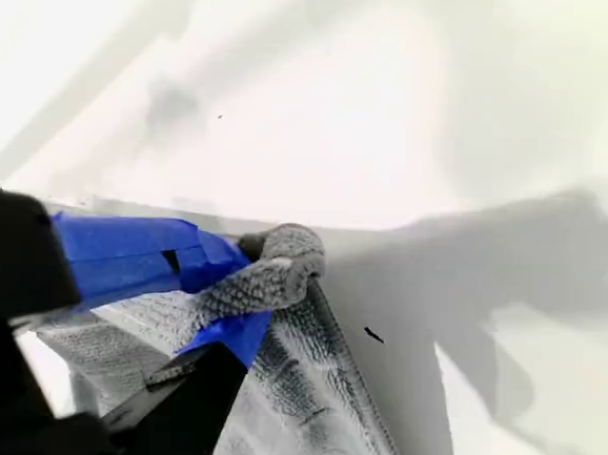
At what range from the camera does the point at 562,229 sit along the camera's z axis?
0.125m

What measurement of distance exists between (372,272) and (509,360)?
50 mm

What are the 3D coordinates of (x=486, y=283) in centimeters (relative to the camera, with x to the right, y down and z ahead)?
(5.4, 1.6, 13.9)

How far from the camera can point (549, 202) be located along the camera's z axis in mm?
126

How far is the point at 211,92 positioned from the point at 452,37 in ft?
0.327

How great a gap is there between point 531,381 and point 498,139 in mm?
70

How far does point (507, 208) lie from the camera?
132mm

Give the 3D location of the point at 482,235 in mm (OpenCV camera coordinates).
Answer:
(52, 2, 138)

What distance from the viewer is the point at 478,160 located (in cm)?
13.4

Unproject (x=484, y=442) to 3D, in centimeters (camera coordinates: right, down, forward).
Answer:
(5.6, 6.7, 14.7)

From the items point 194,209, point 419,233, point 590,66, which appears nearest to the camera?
point 590,66

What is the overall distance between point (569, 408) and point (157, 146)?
19.1 centimetres

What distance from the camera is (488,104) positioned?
127 millimetres

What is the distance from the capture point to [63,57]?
25.9cm

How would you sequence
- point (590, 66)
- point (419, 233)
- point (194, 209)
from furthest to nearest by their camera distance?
point (194, 209) > point (419, 233) > point (590, 66)

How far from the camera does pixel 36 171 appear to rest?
0.308 meters

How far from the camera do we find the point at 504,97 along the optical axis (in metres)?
0.124

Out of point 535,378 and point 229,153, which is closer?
point 535,378

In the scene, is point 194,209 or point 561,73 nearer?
point 561,73

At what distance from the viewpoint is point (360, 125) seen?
6.03 inches

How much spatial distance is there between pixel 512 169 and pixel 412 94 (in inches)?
1.40

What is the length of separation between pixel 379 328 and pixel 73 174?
208 mm

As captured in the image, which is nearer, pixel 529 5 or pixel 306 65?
pixel 529 5
